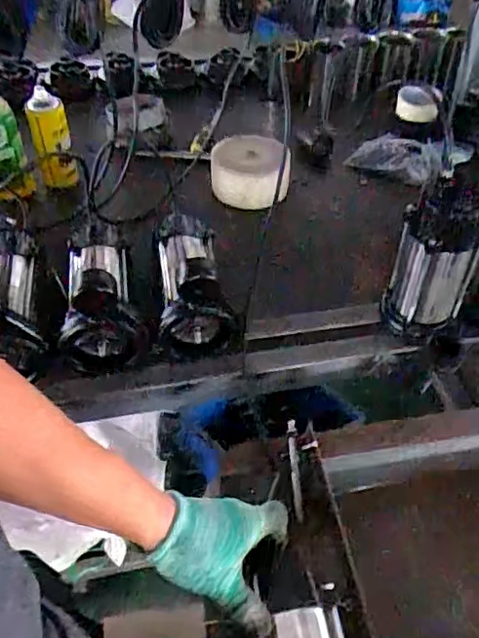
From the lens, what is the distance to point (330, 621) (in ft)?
1.758

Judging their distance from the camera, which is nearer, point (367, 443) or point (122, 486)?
point (122, 486)

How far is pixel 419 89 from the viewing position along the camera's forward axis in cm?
115.9

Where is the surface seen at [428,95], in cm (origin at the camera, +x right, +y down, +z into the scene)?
(38.9, -45.9, 116.3)

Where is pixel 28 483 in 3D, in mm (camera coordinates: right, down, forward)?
(-159, 124, 457)

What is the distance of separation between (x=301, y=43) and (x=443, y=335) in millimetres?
693

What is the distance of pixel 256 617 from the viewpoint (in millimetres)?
510

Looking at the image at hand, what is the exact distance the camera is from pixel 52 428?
0.467 m

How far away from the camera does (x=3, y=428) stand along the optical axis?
1.467 ft

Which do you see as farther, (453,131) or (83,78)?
(83,78)

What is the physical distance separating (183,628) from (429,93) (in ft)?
4.059

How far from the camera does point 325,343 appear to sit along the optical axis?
862 mm

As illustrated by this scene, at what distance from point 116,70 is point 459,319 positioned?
37.71 inches

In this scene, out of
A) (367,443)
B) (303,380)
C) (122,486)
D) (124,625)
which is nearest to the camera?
(122,486)

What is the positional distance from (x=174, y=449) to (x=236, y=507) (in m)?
0.306

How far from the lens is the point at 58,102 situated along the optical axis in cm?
104.2

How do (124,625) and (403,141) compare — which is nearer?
(403,141)

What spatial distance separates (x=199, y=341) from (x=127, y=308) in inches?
4.43

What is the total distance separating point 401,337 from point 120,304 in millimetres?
401

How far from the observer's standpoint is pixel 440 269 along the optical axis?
0.798 m

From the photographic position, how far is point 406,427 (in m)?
0.763

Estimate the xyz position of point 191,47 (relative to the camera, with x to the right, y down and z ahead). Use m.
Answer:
(-0.125, -0.714, 1.511)

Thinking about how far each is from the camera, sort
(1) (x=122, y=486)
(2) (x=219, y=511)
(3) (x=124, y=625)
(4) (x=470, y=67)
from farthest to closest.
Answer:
(3) (x=124, y=625) > (4) (x=470, y=67) > (2) (x=219, y=511) > (1) (x=122, y=486)
